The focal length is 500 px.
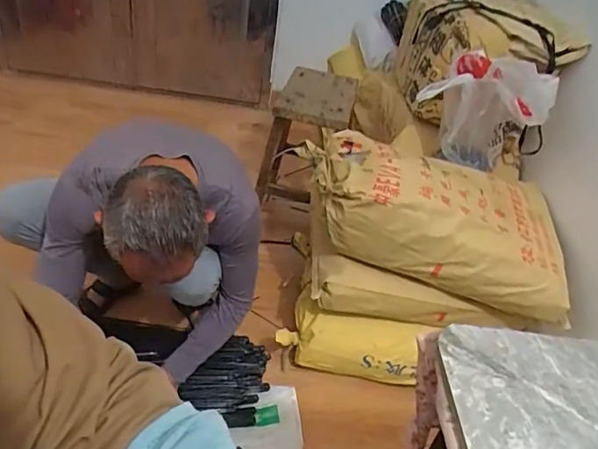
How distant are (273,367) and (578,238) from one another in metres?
1.176

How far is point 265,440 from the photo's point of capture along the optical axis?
1181 millimetres

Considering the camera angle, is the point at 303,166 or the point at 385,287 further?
the point at 303,166

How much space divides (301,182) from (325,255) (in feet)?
3.682

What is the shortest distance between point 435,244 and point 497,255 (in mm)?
159

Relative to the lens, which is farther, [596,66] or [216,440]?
[596,66]

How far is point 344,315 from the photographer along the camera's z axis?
128.4cm

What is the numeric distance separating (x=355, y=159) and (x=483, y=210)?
1.133 ft

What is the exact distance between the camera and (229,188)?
3.269 ft

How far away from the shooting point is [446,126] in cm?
144.5

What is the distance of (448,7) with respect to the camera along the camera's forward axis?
1662 millimetres

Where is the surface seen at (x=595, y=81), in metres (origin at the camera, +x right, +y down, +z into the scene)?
(0.882, -0.426, 1.478)

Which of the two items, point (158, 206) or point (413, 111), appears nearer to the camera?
point (158, 206)

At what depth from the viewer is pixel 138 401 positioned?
26.2cm

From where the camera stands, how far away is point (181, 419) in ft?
0.874

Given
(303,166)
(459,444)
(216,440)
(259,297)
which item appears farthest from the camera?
(303,166)

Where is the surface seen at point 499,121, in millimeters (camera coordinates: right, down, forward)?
(545, -280, 1351)

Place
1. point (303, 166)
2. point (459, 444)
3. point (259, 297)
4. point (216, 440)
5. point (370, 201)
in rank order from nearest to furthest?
1. point (216, 440)
2. point (459, 444)
3. point (370, 201)
4. point (259, 297)
5. point (303, 166)

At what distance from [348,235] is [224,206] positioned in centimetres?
33.4

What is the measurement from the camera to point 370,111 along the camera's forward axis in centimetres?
209.1

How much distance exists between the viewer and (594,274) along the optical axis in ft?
5.773

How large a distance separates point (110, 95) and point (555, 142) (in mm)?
2109

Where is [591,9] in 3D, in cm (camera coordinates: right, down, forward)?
(80.4, -59.2, 136.7)
